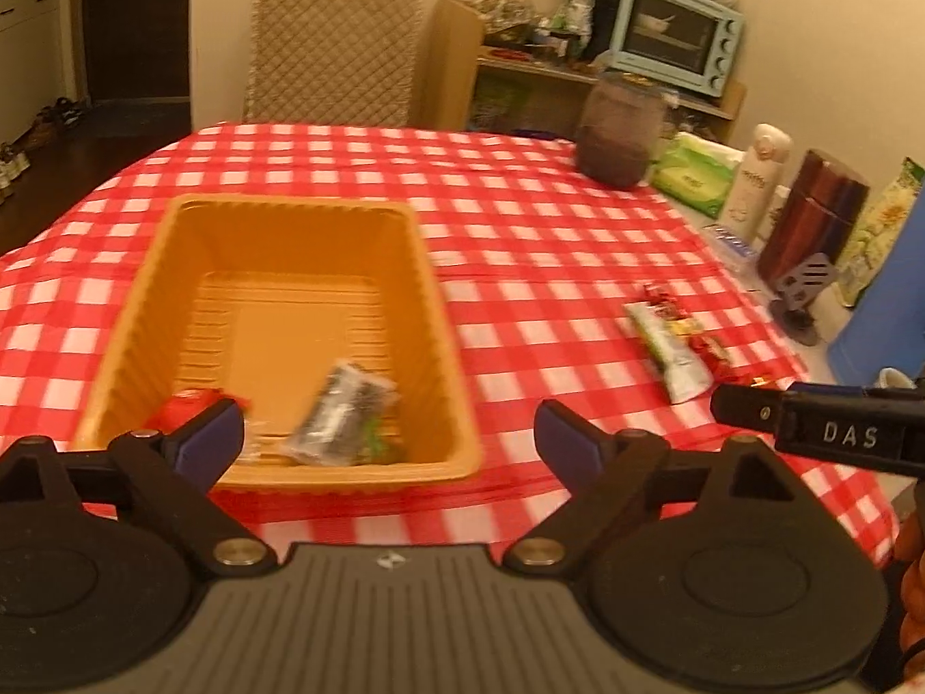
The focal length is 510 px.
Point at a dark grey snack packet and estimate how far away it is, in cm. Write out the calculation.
Location: (339, 414)
Edge pixels: (313, 405), (372, 437)
Apparent size = sqrt((372 - 313)^2 + (437 - 405)^2) = 67 px
Physical size ≈ 4.3 cm
Depth = focal length * physical size / apparent size = 510 * 4.3 / 67 = 32.7 cm
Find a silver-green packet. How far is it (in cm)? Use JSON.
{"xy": [673, 352], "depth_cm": 40.2}
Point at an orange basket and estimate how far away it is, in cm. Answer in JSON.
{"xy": [294, 233], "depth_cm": 44.3}
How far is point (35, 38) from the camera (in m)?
2.12
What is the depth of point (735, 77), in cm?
124.4
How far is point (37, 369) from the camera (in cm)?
32.6
